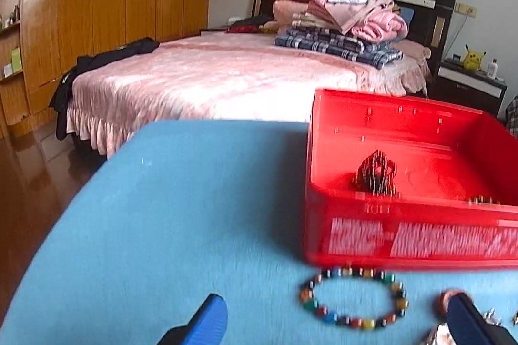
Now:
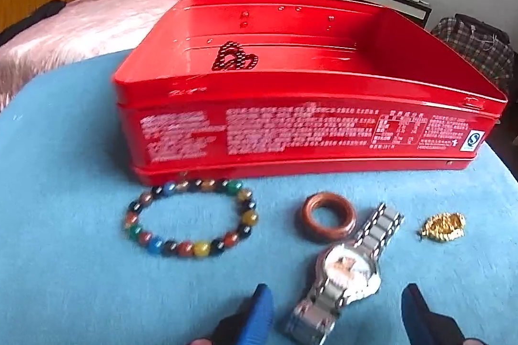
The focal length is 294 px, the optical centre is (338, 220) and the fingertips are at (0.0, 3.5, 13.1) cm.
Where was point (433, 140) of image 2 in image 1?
out of view
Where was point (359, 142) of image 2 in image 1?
[479, 252]
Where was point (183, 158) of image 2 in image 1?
[355, 253]
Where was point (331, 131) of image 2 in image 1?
[461, 243]
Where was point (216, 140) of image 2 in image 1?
[384, 245]
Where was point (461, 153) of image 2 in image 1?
out of view
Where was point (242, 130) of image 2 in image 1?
[404, 240]
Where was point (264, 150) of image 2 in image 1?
[416, 255]
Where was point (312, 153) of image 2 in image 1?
[446, 258]
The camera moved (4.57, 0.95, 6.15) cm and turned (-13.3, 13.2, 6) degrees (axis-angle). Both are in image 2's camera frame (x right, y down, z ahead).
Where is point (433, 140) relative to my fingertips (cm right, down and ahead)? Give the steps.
In image 1: out of view, so can't triangulate
Depth by eye ≈ 18.0 cm
Right of the camera ≈ 6.2 cm
Down from the camera ≈ -5.2 cm
From the fingertips = (right, down, depth) - fingertips = (6.2, -5.2, 18.0) - (0.0, 3.5, 13.1) = (6.2, -8.7, 4.9) cm
Between the fingers? no
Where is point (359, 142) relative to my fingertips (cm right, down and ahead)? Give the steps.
In image 1: (479, 252)
Lens distortion: too large to triangulate
Depth by eye ≈ 16.5 cm
Right of the camera = (x - centre x) · depth / focal length = (359 - 338) · 16.5 / 294 = 1.2 cm
Down from the camera = (y - centre y) · depth / focal length = (142 - 220) · 16.5 / 294 = -4.4 cm
From the fingertips = (right, down, depth) - fingertips = (1.2, -4.4, 16.5) - (0.0, 3.5, 13.1) = (1.2, -7.9, 3.4) cm
Between the fingers? no
